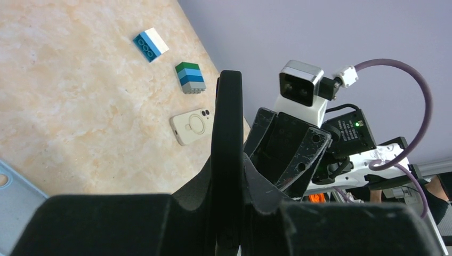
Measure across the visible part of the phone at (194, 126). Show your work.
Physical span ≈ 7.4 cm
Endpoints: (189, 112), (198, 138)
Apparent span = √((198 - 189)² + (138 - 112)²) = 28 px
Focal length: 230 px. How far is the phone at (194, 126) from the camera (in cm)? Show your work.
Distance = focal length × physical span / apparent span = 230 × 7.4 / 28 = 60.8 cm
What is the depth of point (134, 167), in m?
0.446
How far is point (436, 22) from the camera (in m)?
0.566
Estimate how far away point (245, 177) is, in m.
0.101
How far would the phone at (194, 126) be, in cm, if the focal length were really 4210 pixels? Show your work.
Distance = focal length × physical span / apparent span = 4210 × 7.4 / 28 = 1112.6 cm
